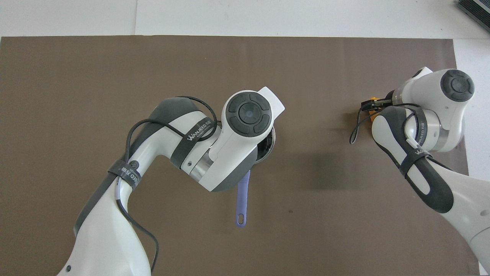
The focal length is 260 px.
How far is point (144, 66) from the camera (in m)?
0.904
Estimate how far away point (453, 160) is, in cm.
88.4
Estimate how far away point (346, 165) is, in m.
0.873
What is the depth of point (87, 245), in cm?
32.6
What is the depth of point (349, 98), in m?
0.898
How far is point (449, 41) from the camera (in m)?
0.935
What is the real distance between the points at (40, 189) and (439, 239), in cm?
129.8
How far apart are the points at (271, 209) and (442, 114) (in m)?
0.529
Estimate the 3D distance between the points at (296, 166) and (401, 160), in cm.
36.6
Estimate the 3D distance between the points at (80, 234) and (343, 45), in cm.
93.4
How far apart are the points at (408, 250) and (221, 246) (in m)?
0.597
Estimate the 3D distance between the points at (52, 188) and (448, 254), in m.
1.289
